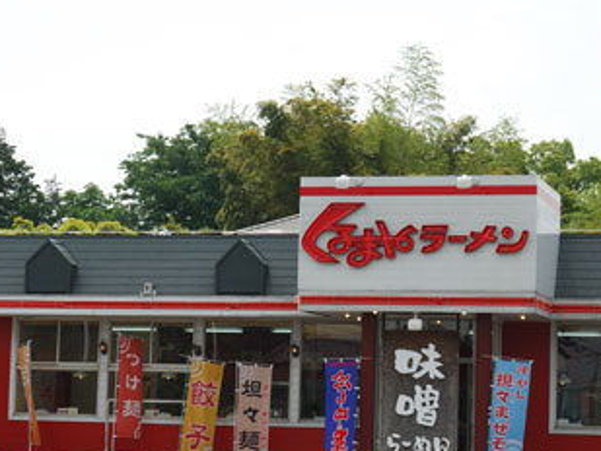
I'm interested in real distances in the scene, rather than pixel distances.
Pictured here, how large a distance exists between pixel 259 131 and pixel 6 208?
691 inches

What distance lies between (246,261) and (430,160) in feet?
79.0

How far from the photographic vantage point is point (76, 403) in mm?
25320

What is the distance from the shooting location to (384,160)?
1817 inches

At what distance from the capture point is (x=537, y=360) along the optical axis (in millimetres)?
23331

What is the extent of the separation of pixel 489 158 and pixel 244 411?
27922 millimetres

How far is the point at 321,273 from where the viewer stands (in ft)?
71.9

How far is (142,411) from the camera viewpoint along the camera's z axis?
2484cm

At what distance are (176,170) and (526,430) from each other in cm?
4046

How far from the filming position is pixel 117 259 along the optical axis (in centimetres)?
2530

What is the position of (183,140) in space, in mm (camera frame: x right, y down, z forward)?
(-5133, -3719, 63056)

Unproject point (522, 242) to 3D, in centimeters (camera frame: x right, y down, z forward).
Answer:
(329, 25, 2120)

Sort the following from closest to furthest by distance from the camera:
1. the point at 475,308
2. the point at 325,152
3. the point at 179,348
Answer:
the point at 475,308
the point at 179,348
the point at 325,152

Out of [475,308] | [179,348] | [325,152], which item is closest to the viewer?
[475,308]

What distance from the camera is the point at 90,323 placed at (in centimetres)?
2548

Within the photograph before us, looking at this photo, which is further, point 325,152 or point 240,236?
point 325,152

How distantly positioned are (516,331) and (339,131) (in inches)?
905

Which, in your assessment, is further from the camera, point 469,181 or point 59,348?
point 59,348

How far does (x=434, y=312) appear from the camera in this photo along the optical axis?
21569 mm

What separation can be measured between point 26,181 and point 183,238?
4007cm

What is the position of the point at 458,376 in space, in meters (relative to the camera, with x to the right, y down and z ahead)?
(2.43, 2.33, 22.03)

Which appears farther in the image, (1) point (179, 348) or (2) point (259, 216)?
(2) point (259, 216)

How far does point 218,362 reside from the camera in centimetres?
2474
